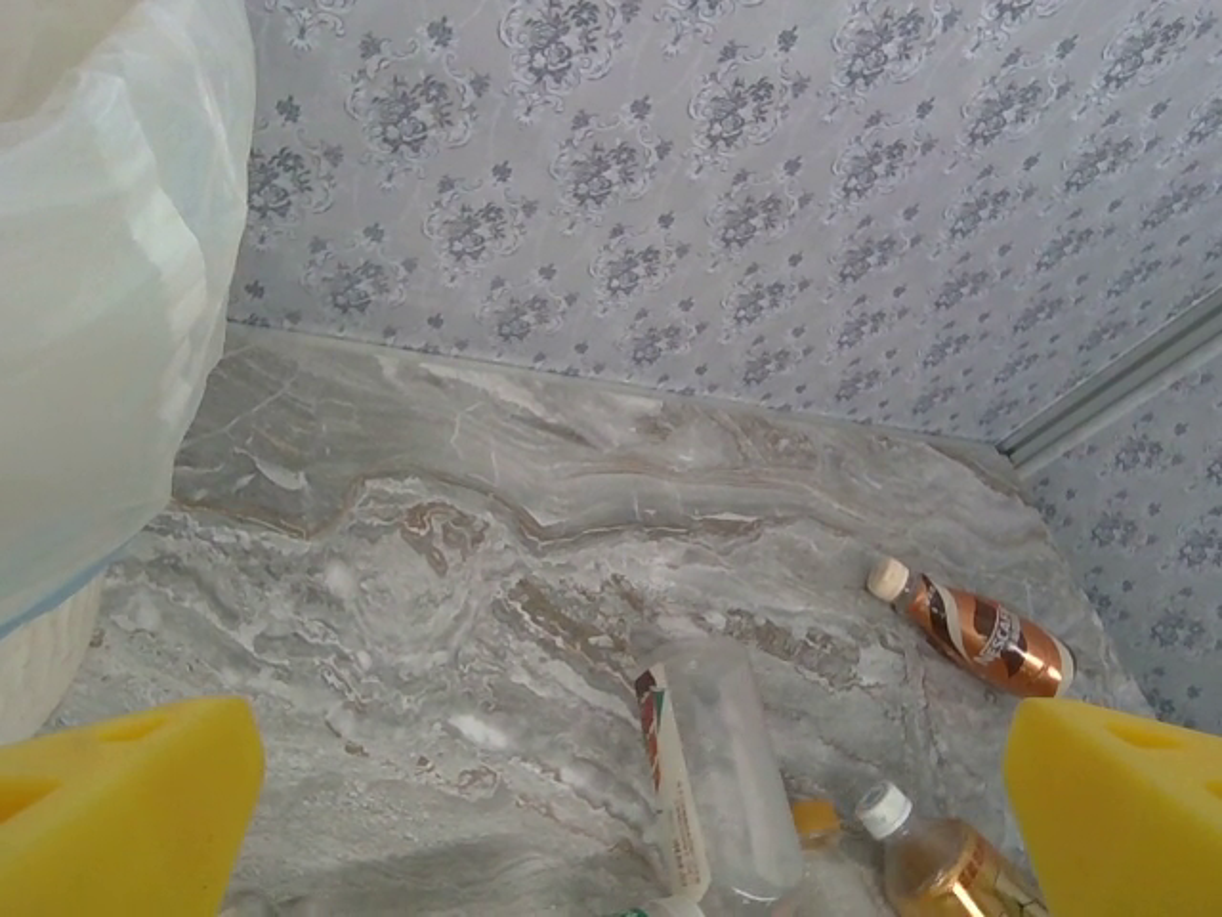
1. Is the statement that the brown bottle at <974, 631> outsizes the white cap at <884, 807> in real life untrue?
no
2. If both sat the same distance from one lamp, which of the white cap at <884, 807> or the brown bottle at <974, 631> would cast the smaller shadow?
the white cap
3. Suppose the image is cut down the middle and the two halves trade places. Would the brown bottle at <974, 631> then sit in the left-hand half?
yes
